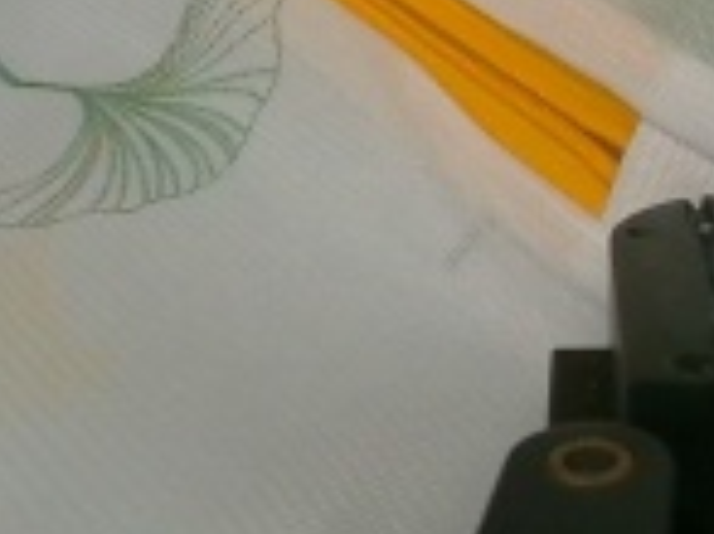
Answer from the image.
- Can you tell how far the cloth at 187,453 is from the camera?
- Depth: 13.9 centimetres.
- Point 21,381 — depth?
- About 15.7 centimetres from the camera.
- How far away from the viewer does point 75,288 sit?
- Its depth is about 15.8 centimetres.
